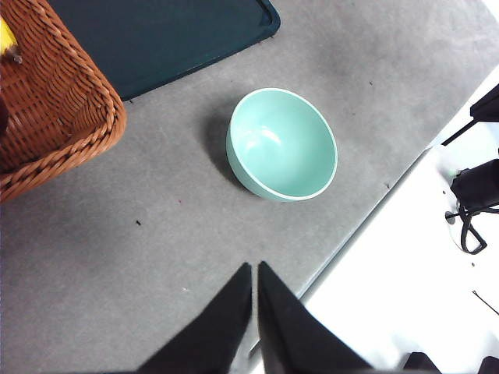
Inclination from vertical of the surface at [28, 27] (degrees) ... 27°
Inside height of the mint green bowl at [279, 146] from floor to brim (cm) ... 5.2cm
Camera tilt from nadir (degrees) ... 32°
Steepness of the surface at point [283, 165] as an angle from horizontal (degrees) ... 21°
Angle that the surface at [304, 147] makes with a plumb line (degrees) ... 43°
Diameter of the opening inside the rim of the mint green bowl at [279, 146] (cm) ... 11.4cm
